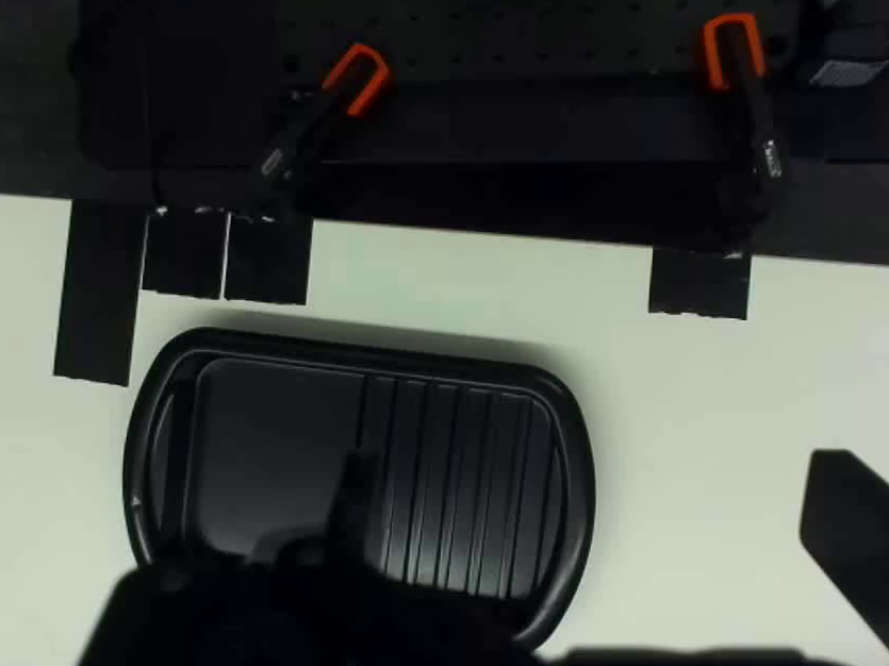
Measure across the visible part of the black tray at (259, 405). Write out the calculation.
Physical span: about 26.1 cm
Edge pixels: (131, 422), (592, 519)
Span in the image = sqrt((592 - 131)^2 + (519 - 422)^2) = 471 px
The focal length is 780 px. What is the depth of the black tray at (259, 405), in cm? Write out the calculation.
Depth = focal length * physical span / span in the image = 780 * 26.1 / 471 = 43.2 cm
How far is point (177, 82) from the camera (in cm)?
50.1
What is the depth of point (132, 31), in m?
0.51
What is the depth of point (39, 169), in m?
1.36
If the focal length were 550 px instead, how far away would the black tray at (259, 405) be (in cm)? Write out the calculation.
Depth = focal length * physical span / span in the image = 550 * 26.1 / 471 = 30.5 cm
